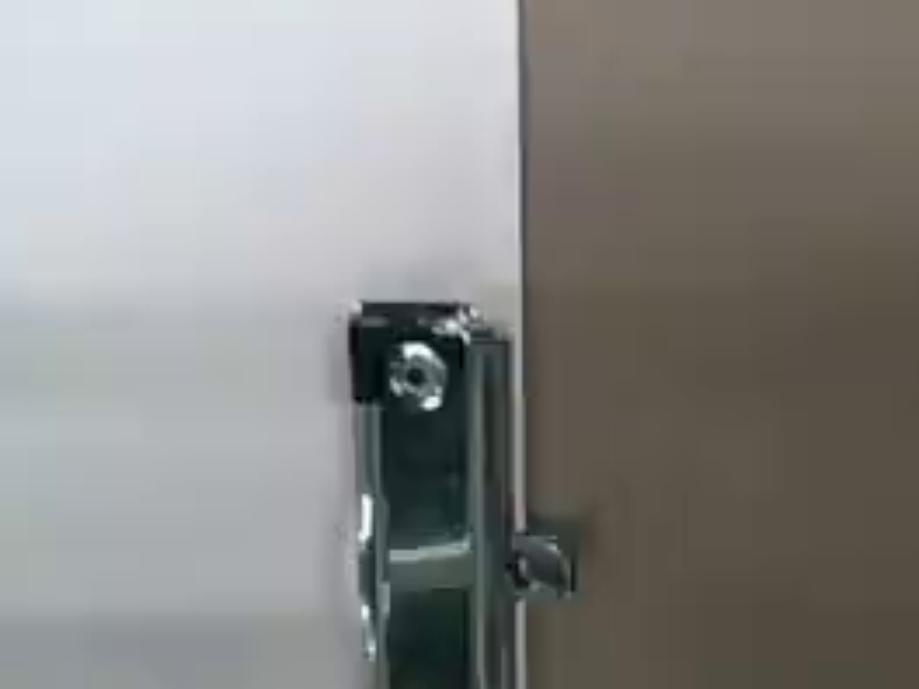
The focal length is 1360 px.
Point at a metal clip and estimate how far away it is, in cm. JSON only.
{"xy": [450, 555], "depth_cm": 24.9}
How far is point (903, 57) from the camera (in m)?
0.231
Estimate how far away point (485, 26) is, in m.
0.232
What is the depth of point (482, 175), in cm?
23.8
